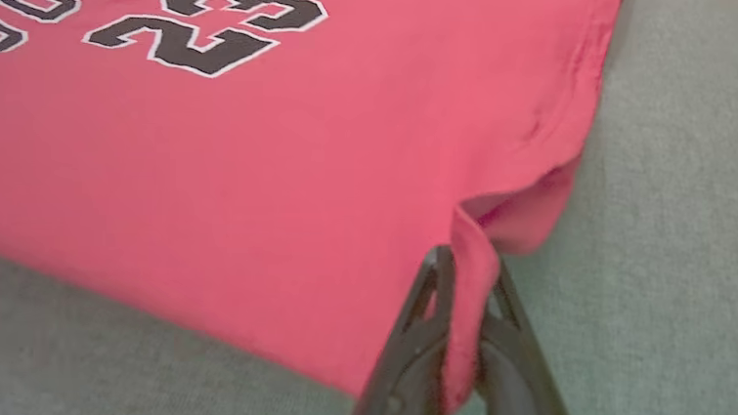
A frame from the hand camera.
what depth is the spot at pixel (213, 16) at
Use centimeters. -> 24.6
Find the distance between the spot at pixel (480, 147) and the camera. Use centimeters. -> 17.9
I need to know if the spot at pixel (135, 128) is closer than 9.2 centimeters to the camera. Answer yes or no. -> No.
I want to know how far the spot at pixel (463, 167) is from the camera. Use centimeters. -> 17.2
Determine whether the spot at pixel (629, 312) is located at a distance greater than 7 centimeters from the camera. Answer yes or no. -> Yes.
